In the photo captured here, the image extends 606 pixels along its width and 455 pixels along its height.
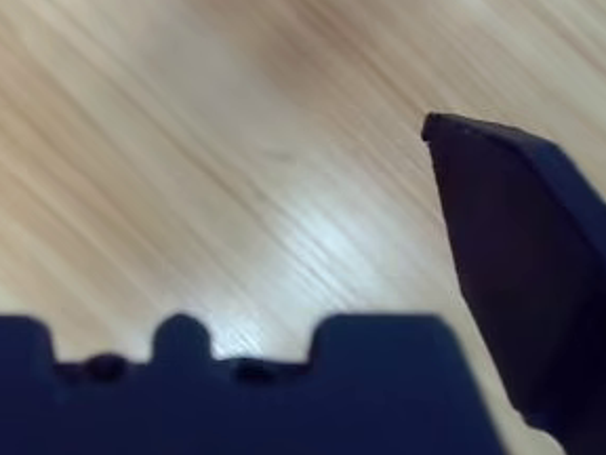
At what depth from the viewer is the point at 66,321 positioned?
0.944 feet

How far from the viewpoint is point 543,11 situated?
0.289 meters

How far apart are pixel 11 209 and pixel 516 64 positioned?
23.8 cm

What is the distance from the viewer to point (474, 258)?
11.2 centimetres

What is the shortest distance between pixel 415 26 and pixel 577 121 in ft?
0.264

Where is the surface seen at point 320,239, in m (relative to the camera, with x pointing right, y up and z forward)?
(0.008, -0.005, 0.293)

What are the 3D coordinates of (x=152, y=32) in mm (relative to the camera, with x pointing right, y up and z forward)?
(-68, 89, 274)

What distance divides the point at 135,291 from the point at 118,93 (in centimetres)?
9.3

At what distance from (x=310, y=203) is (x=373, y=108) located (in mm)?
51

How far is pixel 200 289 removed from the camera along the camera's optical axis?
11.47 inches

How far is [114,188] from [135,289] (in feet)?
0.160

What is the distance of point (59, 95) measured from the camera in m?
0.274

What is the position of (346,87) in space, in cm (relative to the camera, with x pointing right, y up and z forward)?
(1.9, 6.3, 28.5)

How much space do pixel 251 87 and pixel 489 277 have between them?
19.5cm

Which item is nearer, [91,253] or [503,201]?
[503,201]

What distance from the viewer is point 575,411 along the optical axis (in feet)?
0.304

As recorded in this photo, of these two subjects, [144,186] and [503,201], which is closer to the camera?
[503,201]

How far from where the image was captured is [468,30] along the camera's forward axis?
287 millimetres

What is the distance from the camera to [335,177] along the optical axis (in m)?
0.290

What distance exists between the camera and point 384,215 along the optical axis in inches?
11.59
